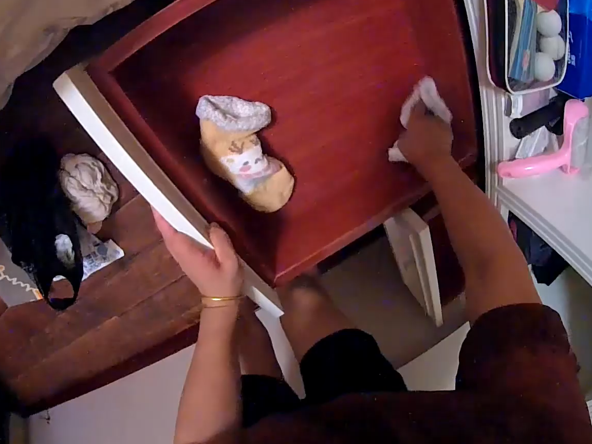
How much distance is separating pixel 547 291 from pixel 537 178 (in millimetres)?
492

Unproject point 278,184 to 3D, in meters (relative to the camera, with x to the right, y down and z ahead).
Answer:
(-0.028, -0.059, 0.505)

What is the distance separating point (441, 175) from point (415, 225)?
12.5 centimetres

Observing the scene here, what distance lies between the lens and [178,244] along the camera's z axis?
1.128 ft

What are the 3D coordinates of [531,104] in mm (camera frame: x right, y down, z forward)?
(311, -151, 313)

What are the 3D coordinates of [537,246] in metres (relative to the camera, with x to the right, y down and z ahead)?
(0.469, 0.056, 0.483)

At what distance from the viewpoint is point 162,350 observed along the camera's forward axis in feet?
3.813

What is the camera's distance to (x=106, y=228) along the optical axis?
830 mm

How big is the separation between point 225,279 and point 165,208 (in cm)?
10.8

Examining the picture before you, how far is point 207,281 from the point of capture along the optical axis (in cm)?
36.0

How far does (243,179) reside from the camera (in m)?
0.459

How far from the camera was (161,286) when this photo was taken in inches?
42.08

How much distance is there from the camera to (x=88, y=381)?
1.167m

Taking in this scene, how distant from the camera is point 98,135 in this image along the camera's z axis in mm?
245

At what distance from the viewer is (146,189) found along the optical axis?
0.295 meters

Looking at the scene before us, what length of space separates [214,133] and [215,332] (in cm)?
26.0
